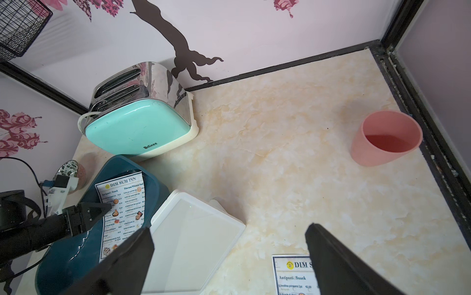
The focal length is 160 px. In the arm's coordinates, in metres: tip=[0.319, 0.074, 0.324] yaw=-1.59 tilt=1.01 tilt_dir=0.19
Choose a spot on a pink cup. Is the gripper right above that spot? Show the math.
Pink cup: at (388, 136)
Spot straight below the gripper: (274, 240)
Offset right in the image ≈ 0.233 m
Offset up in the image ≈ 0.159 m
Image right, in the arm's axes = (cos(yaw), sin(yaw)) = (cos(-1.59), sin(-1.59)) = (-0.019, -1.000)
Image up, in the arm's axes = (-sin(yaw), cos(yaw)) = (1.000, -0.019)
Move = offset right × image right + offset up × image up = 0.233 × (-0.019, -1.000) + 0.159 × (1.000, -0.019) = (0.155, -0.236) m
Goal = tip + move = (0.319, 0.074) + (0.155, -0.236) = (0.474, -0.162) m
Length of the move = √(0.155² + (-0.236)²) = 0.282 m
Lined up (within 0.02 m)? 0.282 ≥ 0.02, so no
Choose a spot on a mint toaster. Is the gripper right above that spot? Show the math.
Mint toaster: at (139, 122)
Spot straight below the gripper: (274, 240)
Offset right in the image ≈ -0.290 m
Offset up in the image ≈ 0.240 m
Image right, in the arm's axes = (cos(yaw), sin(yaw)) = (cos(-1.59), sin(-1.59)) = (-0.019, -1.000)
Image up, in the arm's axes = (-sin(yaw), cos(yaw)) = (1.000, -0.019)
Move = offset right × image right + offset up × image up = -0.290 × (-0.019, -1.000) + 0.240 × (1.000, -0.019) = (0.246, 0.285) m
Goal = tip + move = (0.319, 0.074) + (0.246, 0.285) = (0.565, 0.359) m
Length of the move = √(0.246² + 0.285²) = 0.376 m
Lined up (within 0.02 m)? 0.376 ≥ 0.02, so no
